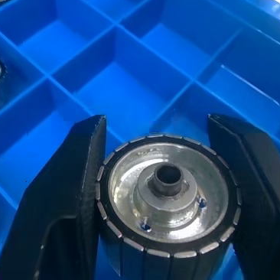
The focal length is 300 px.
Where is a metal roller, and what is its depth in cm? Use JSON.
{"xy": [167, 190], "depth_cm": 7.2}
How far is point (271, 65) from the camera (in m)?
0.177
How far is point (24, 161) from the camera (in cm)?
16.1
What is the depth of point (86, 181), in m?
0.071
